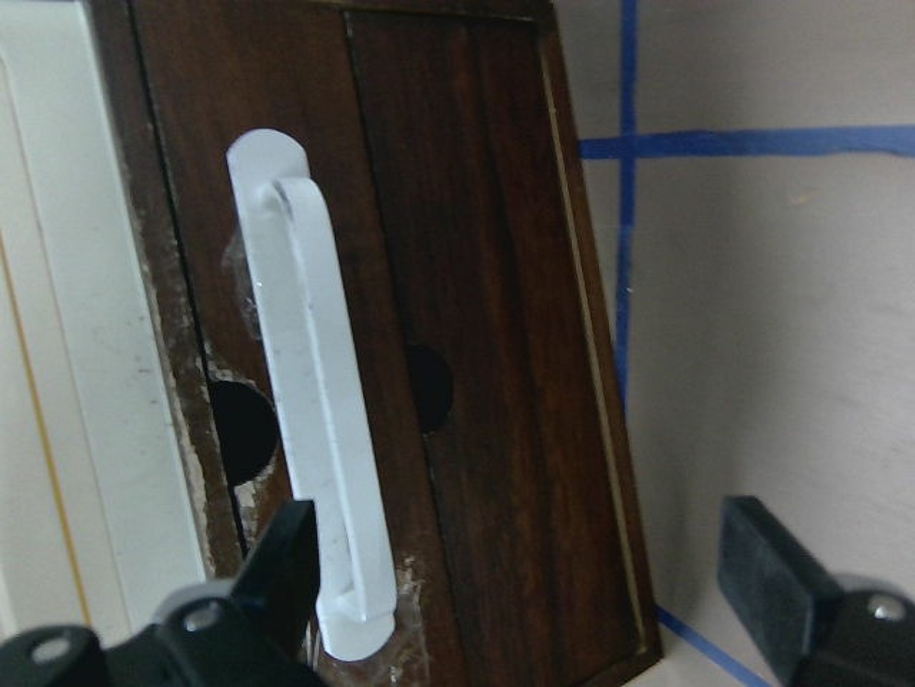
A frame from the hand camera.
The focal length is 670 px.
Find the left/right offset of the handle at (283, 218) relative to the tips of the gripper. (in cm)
8.2 to the left
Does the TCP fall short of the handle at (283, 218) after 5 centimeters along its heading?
yep
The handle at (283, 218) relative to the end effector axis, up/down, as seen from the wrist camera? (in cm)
6.4 up
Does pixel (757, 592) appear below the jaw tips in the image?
yep
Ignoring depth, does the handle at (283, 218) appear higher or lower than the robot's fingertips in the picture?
higher
